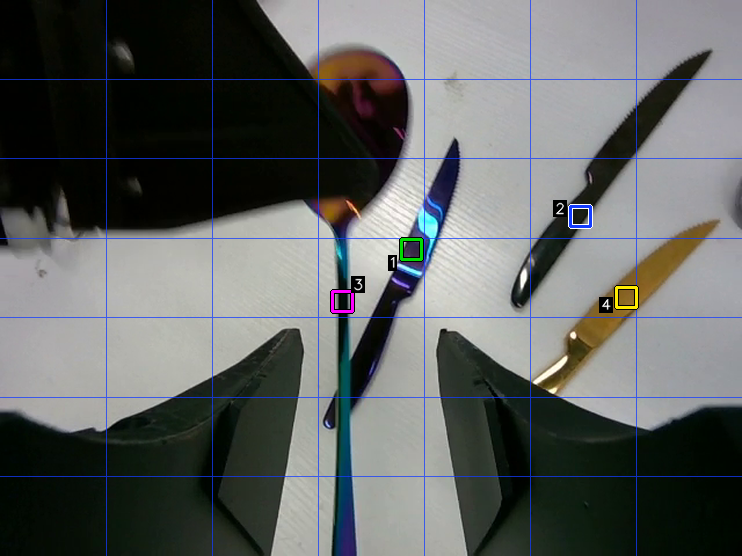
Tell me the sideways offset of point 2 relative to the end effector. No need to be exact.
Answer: 14cm to the right
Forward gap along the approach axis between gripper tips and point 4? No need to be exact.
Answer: 9cm
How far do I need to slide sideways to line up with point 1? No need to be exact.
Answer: 3cm to the right
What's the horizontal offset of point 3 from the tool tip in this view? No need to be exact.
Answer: 2cm to the left
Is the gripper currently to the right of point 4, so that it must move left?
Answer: No
